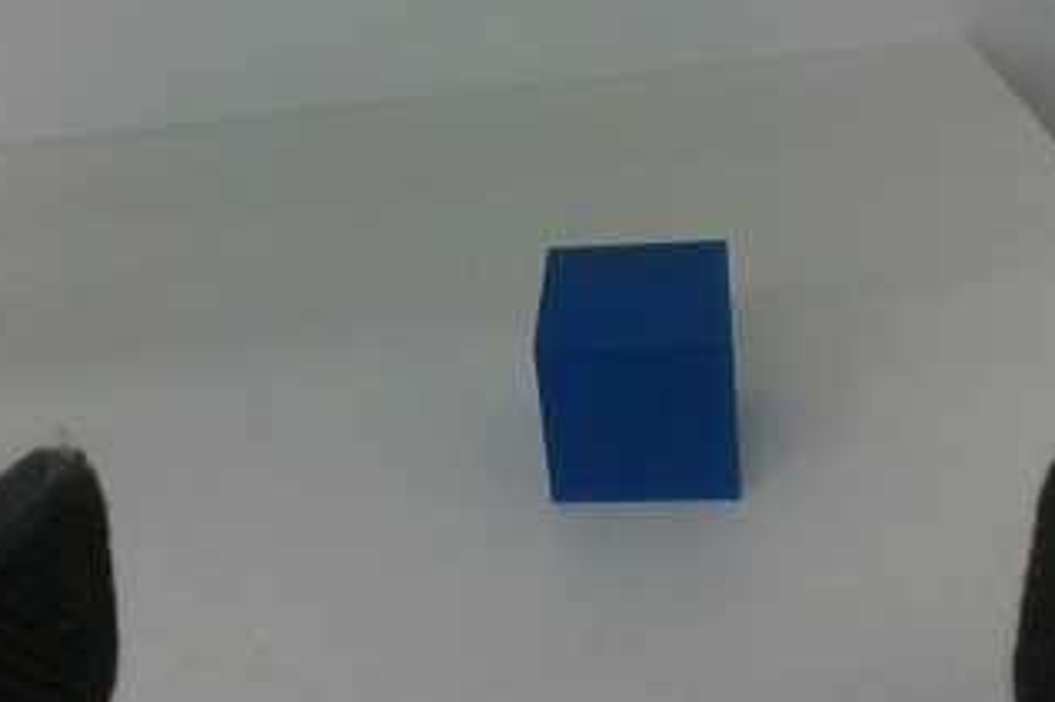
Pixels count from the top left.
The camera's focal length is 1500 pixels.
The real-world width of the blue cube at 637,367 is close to 5 centimeters.
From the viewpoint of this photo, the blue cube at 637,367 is 37 centimeters away.
